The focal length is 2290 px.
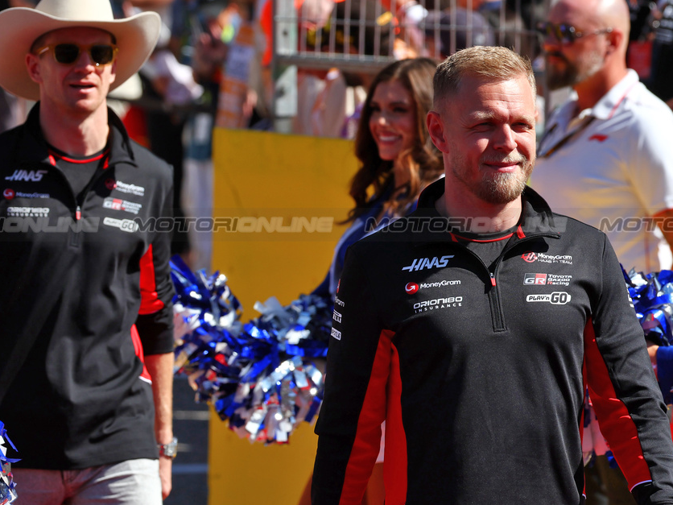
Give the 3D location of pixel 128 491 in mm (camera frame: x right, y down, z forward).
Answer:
(-672, 772, 7428)

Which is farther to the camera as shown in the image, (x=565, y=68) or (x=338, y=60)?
(x=338, y=60)

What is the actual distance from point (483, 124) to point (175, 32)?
1377 cm

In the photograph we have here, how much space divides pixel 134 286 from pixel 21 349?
2.01ft

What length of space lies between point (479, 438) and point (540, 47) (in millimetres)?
5455

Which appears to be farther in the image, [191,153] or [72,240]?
[191,153]

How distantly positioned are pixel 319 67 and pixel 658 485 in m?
6.61

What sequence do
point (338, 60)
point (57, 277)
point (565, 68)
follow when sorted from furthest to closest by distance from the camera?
1. point (338, 60)
2. point (565, 68)
3. point (57, 277)

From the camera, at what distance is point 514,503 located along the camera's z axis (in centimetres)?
521

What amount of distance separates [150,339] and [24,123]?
3.02ft

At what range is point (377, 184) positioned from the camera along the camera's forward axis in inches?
348

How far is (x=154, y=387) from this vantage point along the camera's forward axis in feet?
26.9

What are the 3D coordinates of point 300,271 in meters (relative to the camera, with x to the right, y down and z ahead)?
(-0.16, 0.09, 10.37)

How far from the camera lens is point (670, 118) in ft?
28.8

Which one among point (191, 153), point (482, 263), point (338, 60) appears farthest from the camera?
point (191, 153)

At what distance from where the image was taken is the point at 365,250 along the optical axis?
18.4 ft

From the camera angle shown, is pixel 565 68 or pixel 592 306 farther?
pixel 565 68

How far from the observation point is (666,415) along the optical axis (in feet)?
18.1

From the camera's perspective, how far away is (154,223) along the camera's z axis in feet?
25.8

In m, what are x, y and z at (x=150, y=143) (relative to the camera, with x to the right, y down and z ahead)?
(-1.68, -0.98, 20.73)

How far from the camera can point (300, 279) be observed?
10378mm

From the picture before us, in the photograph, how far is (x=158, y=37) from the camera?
27.8 ft

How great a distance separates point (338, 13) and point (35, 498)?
16.2ft
